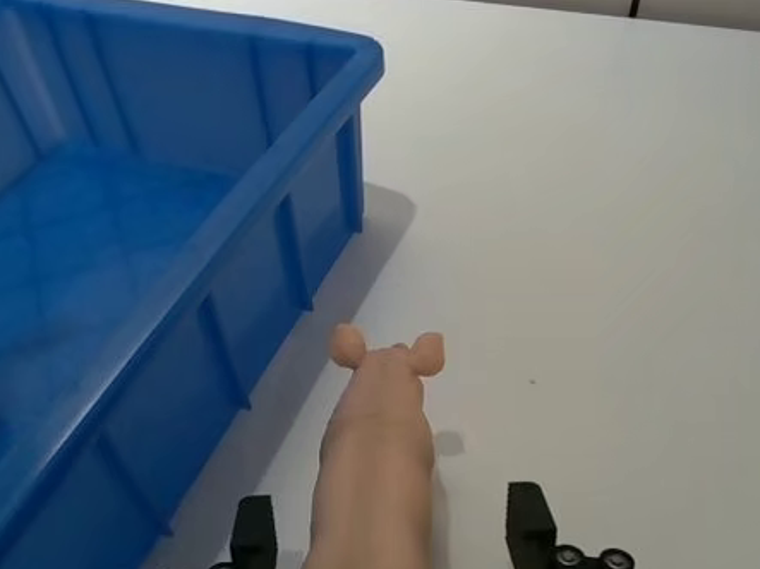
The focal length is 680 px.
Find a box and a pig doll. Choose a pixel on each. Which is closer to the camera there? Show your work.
Box: at (355, 77), depth ≈ 22.2 cm
Pig doll: at (374, 489), depth ≈ 15.1 cm
Compare the depths: 15.1 < 22.2
Closer to the camera: pig doll
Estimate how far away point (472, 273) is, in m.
0.264
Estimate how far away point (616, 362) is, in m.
0.234
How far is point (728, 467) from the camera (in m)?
0.206
